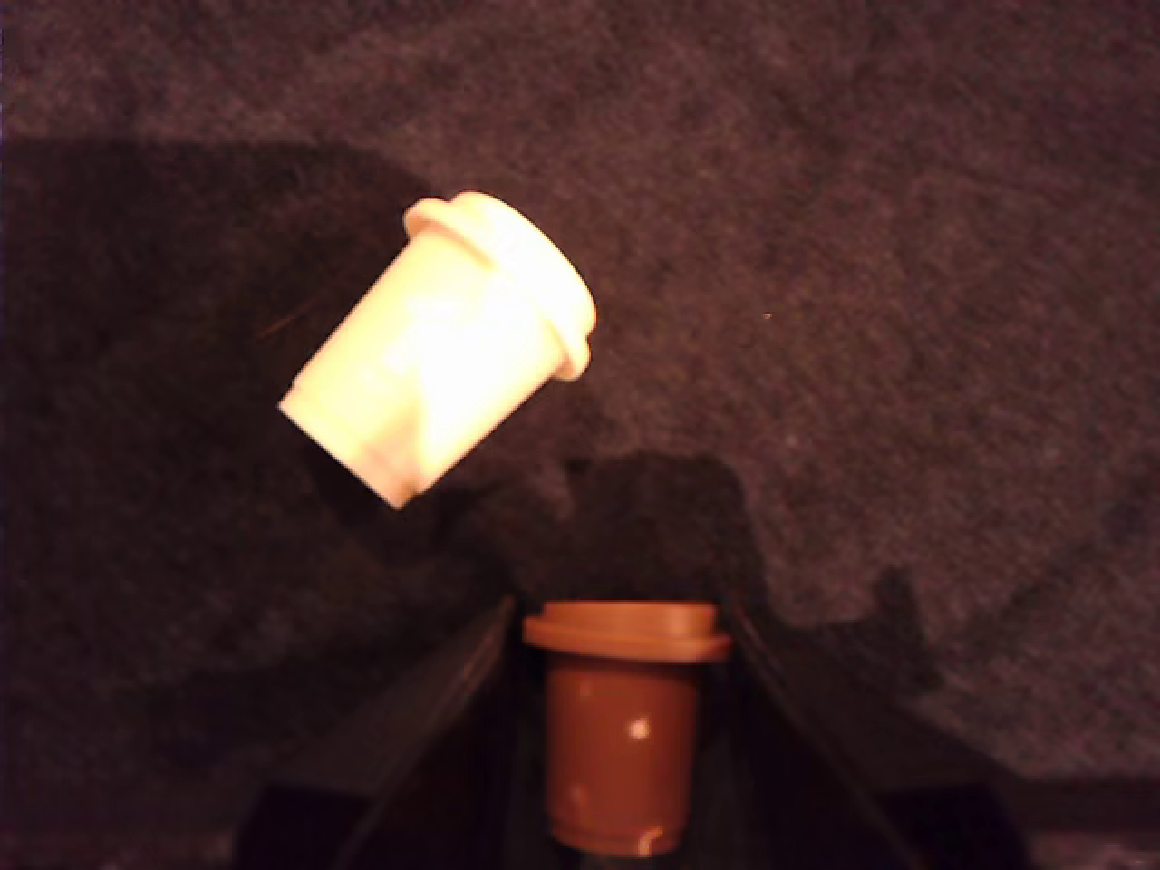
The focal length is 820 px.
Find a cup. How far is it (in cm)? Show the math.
Pixel: (481, 312)
Edge pixels: (346, 467), (543, 234)
Span in the image = sqrt((543 - 346)^2 + (467 - 234)^2) = 305 px
Physical span ≈ 4.4 cm
Distance from the camera = focal length * physical span / span in the image = 820 * 4.4 / 305 = 11.8 cm
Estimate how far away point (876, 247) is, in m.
0.167
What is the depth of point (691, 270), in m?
0.158
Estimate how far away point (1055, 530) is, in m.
0.154
